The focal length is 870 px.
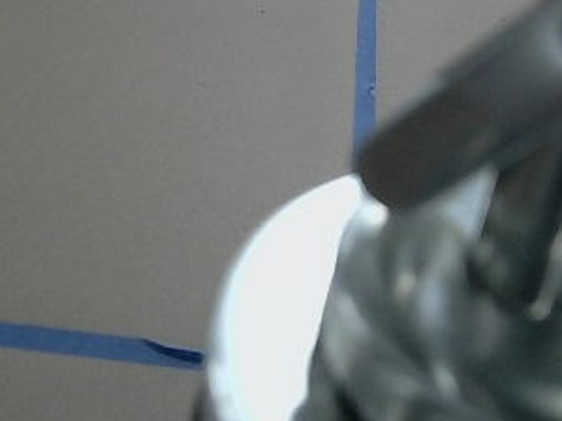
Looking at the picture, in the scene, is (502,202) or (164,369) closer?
(502,202)

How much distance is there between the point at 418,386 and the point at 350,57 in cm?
32.1

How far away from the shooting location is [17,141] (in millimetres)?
357

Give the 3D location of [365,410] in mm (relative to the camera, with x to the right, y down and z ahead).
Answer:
(13, 31, 136)

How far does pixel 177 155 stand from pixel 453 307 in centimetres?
23.5

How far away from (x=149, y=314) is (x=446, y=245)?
166 millimetres

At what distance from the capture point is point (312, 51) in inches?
17.18

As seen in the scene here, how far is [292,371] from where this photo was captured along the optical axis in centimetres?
14.7

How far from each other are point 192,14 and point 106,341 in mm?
227

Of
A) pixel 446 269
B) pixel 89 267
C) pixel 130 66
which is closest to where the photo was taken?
pixel 446 269

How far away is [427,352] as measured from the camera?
134 mm

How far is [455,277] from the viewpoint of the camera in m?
0.143

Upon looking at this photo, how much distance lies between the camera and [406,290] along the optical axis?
0.141 m

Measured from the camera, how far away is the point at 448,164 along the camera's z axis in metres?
0.118

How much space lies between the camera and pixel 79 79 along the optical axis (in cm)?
39.7

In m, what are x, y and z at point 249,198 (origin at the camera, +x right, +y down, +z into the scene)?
(-0.013, -0.005, 0.343)

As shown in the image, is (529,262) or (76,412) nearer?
(529,262)

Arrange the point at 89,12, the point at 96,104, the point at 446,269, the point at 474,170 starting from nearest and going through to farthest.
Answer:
the point at 474,170 → the point at 446,269 → the point at 96,104 → the point at 89,12

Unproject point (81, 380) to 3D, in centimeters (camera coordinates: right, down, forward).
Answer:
(-6.1, 5.2, 26.7)

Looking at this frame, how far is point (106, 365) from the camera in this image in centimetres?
27.2

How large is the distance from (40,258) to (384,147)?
0.209 m

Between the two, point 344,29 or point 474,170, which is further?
point 344,29
